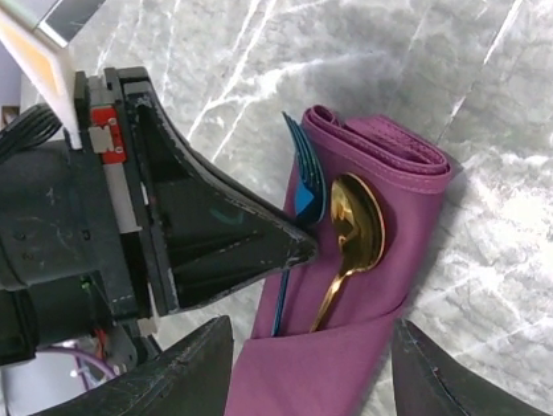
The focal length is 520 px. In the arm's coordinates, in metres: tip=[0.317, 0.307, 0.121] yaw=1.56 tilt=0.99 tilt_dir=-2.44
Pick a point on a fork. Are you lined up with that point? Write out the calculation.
Fork: pixel (310, 194)
Spot straight below the gripper: (490, 277)
Error right in the image: about -0.085 m
Error up in the image: about 0.033 m
Image right, in the arm's axes = (cos(yaw), sin(yaw)) = (cos(1.56), sin(1.56)) = (0.011, 1.000)
Image up, in the arm's axes = (-sin(yaw), cos(yaw)) = (-1.000, 0.011)
Move = error right * image right + error up * image up = -0.085 * (0.011, 1.000) + 0.033 * (-1.000, 0.011) = (-0.034, -0.085) m
Target = tip + move = (0.317, 0.307) + (-0.034, -0.085) = (0.283, 0.222) m
Distance to move = sqrt((-0.034)^2 + (-0.085)^2) = 0.092 m
Lined up (within 0.02 m)? 0.092 >= 0.02, so no
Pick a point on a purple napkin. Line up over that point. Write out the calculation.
Purple napkin: pixel (298, 388)
Spot straight below the gripper: (490, 277)
Error right in the image: about -0.101 m
Error up in the image: about -0.076 m
Image right, in the arm's axes = (cos(yaw), sin(yaw)) = (cos(1.56), sin(1.56)) = (0.011, 1.000)
Image up, in the arm's axes = (-sin(yaw), cos(yaw)) = (-1.000, 0.011)
Move = error right * image right + error up * image up = -0.101 * (0.011, 1.000) + (-0.076) * (-1.000, 0.011) = (0.075, -0.102) m
Target = tip + move = (0.317, 0.307) + (0.075, -0.102) = (0.392, 0.205) m
Distance to move = sqrt(0.075^2 + (-0.102)^2) = 0.127 m
Already lined up (within 0.02 m)? 0.127 >= 0.02, so no
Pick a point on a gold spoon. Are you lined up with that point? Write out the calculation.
Gold spoon: pixel (353, 207)
Spot straight below the gripper: (490, 277)
Error right in the image: about -0.055 m
Error up in the image: about 0.028 m
Image right, in the arm's axes = (cos(yaw), sin(yaw)) = (cos(1.56), sin(1.56)) = (0.011, 1.000)
Image up, in the arm's axes = (-sin(yaw), cos(yaw)) = (-1.000, 0.011)
Move = error right * image right + error up * image up = -0.055 * (0.011, 1.000) + 0.028 * (-1.000, 0.011) = (-0.029, -0.055) m
Target = tip + move = (0.317, 0.307) + (-0.029, -0.055) = (0.288, 0.252) m
Distance to move = sqrt((-0.029)^2 + (-0.055)^2) = 0.062 m
Lined up (within 0.02 m)? 0.062 >= 0.02, so no
